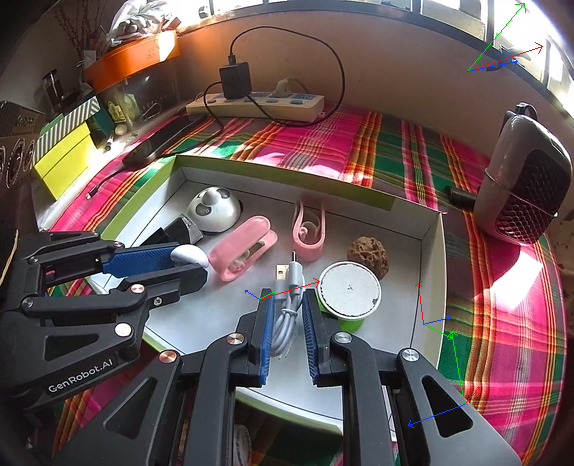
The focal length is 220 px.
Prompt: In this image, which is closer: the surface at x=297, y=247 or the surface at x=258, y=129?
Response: The surface at x=297, y=247, by the look of it.

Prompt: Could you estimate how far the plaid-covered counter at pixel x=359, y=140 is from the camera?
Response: I'd say 10.3 inches.

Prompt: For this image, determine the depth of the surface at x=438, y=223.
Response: Maybe 5.0 inches.

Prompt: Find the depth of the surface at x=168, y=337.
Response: It's about 4.8 inches away.

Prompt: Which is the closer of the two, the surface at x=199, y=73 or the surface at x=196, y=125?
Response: That would be the surface at x=196, y=125.

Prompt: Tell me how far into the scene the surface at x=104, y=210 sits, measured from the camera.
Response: Maybe 8.3 inches.

